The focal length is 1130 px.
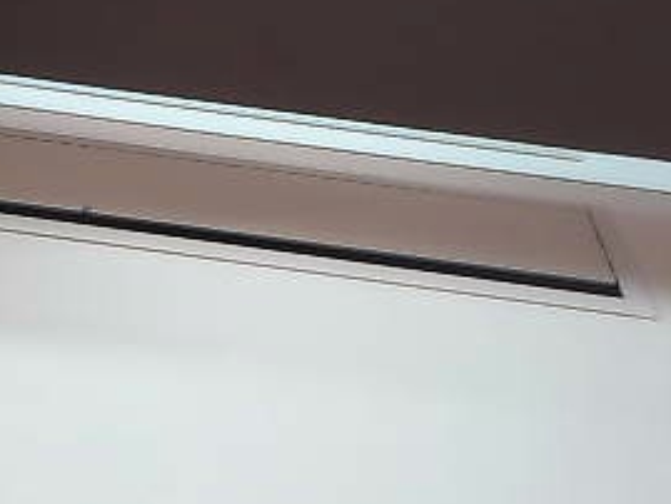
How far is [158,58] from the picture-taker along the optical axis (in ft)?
2.013

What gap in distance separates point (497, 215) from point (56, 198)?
8.93 inches

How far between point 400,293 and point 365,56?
0.540ft

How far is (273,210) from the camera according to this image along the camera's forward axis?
0.564 m

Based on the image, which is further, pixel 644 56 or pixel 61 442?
pixel 644 56

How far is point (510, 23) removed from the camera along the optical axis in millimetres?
604

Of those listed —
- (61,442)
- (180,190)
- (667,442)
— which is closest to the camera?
(61,442)

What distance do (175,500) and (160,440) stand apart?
31mm

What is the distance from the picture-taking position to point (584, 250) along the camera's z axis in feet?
1.888

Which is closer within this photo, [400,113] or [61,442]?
[61,442]

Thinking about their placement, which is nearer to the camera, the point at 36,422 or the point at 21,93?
the point at 36,422

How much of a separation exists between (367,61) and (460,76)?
50mm

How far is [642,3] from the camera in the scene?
0.599 metres

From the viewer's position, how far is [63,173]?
22.28 inches

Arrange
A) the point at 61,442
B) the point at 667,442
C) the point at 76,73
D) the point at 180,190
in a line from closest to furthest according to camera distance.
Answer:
the point at 61,442
the point at 667,442
the point at 180,190
the point at 76,73

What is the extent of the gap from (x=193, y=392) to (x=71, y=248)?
0.391 feet

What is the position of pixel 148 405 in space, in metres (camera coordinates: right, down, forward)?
(-0.067, 0.055, 0.401)

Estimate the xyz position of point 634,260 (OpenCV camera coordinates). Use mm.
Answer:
(147, 4, 574)

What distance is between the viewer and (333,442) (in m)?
0.398

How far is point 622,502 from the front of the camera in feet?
1.297

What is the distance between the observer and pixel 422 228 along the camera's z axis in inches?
22.50

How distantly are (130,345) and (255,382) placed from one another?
2.04 inches

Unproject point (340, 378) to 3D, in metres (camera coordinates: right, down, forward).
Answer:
(0.002, 0.049, 0.437)
